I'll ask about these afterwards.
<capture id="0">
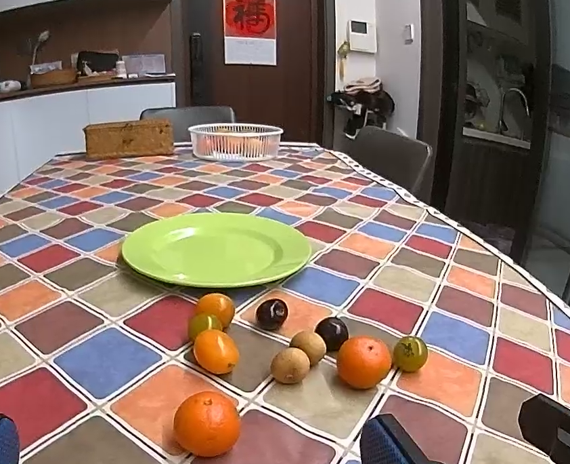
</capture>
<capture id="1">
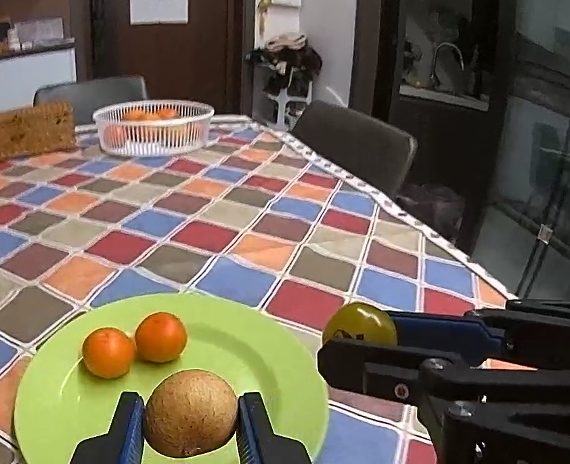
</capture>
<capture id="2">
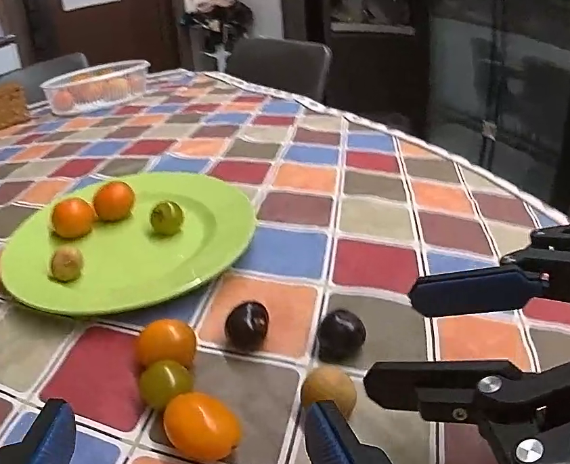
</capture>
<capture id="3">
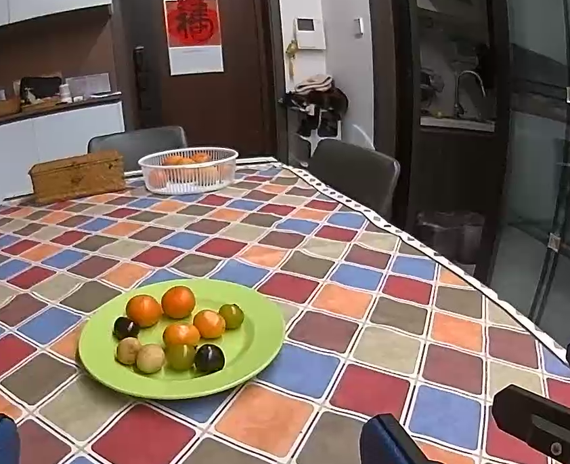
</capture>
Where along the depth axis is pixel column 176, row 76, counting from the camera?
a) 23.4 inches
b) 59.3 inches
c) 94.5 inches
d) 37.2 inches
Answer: c
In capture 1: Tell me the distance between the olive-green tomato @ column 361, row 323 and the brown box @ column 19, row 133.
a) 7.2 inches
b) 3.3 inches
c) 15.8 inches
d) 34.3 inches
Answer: d
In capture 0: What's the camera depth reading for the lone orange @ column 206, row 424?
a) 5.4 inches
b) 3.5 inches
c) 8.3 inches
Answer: c
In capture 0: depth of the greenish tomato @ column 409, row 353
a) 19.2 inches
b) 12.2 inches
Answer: b
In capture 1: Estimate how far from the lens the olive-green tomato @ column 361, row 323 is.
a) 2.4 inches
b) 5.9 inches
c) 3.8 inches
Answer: b
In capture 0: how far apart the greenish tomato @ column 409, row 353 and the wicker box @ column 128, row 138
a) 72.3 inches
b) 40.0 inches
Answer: b
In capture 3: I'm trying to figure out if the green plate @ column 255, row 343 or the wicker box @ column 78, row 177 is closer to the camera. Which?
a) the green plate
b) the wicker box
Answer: a
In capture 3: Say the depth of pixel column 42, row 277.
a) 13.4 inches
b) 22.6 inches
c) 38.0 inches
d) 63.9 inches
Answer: b
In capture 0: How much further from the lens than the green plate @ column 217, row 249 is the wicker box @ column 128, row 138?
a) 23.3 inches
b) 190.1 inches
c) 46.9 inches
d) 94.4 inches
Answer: a
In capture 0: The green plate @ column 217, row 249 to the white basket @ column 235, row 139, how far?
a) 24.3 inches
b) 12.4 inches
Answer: a
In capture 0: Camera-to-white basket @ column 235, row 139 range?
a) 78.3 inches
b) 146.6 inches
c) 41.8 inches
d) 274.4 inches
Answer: c
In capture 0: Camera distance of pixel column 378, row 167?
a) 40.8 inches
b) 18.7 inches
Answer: a
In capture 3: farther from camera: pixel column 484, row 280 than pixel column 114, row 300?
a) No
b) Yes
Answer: b
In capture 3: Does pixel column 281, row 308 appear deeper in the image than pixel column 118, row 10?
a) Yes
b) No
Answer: b
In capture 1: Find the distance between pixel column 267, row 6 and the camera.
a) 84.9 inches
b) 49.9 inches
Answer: a
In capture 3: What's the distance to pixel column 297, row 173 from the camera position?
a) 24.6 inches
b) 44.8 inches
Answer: b
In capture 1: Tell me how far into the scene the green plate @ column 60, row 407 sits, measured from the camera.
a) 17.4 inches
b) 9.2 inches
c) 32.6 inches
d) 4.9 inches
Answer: b
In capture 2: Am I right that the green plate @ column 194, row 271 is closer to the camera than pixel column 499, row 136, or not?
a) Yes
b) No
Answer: a
